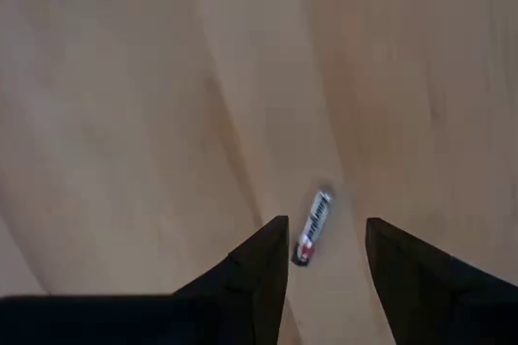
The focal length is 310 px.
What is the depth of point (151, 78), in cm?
15.3
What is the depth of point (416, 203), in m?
0.171
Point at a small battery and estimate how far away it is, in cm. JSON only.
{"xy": [319, 210], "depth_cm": 17.2}
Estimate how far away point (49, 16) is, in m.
0.145
